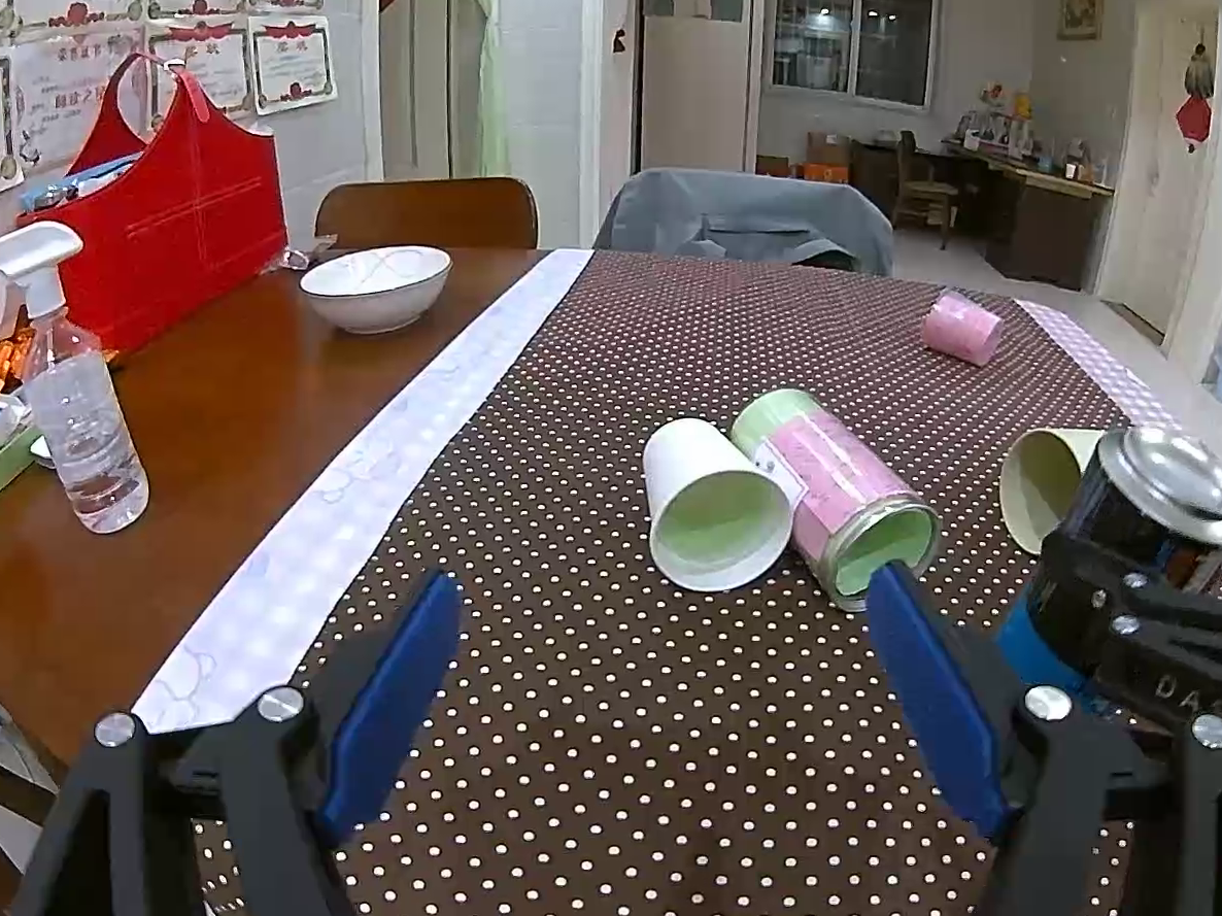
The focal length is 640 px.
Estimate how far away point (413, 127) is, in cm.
212.3
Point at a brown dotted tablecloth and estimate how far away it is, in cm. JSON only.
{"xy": [654, 748], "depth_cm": 23.6}
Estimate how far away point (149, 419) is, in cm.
43.7
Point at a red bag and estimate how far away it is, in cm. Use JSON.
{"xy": [171, 224], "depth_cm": 60.0}
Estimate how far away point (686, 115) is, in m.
3.60
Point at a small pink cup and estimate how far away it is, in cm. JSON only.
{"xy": [960, 327], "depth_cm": 57.3}
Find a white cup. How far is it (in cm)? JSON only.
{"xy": [715, 506], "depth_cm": 31.7}
